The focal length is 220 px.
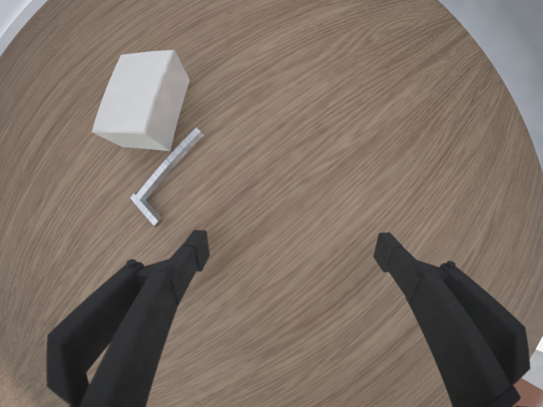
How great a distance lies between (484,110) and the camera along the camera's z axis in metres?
0.142

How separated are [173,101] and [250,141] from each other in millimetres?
51

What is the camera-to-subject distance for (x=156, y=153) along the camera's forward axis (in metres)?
0.122

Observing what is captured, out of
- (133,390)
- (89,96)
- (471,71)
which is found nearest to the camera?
(133,390)

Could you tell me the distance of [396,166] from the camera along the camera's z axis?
13.1 cm

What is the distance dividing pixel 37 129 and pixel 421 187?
0.328 m

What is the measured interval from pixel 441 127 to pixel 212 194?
0.591 feet

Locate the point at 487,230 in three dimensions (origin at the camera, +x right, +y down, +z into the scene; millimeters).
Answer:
(201, 25, 137)

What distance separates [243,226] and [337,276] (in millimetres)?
64

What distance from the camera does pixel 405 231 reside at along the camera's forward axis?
13.0 cm

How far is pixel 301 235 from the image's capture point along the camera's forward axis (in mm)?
126

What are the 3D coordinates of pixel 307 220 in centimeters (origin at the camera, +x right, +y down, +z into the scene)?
(2.1, 1.0, 12.6)

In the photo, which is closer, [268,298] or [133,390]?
[133,390]

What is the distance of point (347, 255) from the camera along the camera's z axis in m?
0.127

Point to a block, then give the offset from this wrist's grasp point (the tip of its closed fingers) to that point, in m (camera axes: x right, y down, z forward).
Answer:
(143, 101), offset (-0.074, -0.072, -0.024)

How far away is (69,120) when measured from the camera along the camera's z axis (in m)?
0.118

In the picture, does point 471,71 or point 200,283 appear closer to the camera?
point 200,283

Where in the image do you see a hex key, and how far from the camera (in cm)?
(161, 175), 11.6 cm

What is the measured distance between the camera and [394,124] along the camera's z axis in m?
0.132
